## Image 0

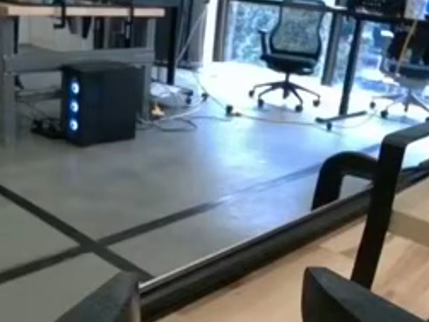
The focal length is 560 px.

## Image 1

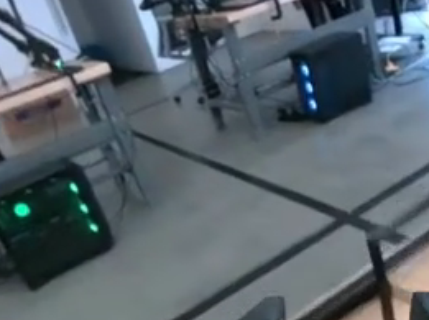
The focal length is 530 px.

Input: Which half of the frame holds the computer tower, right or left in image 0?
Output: Left.
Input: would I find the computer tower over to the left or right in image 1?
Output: Right.
